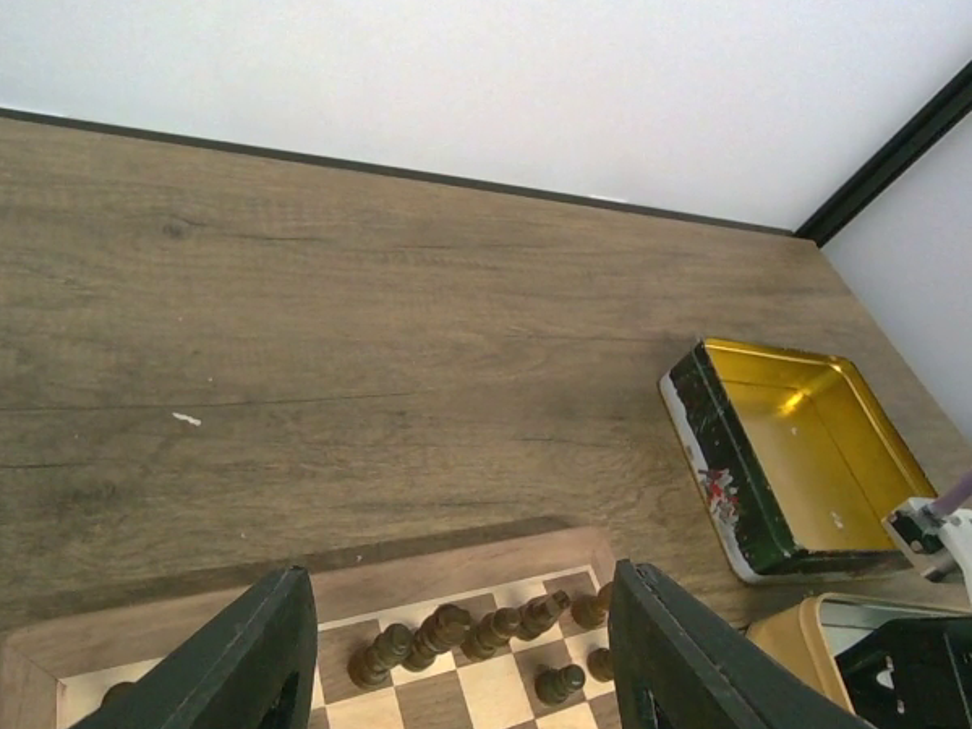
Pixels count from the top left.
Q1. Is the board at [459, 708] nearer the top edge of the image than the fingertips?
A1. No.

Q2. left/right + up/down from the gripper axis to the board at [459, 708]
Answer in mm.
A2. It's 1 mm to the left and 181 mm down in the gripper's frame.

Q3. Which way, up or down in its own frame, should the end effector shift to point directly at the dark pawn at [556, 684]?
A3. The gripper should go down.

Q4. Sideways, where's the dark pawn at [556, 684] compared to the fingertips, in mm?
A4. Maybe 43 mm to the right.

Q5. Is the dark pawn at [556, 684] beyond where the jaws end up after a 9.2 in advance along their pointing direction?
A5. no

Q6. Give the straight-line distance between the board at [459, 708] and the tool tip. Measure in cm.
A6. roughly 21.7 cm

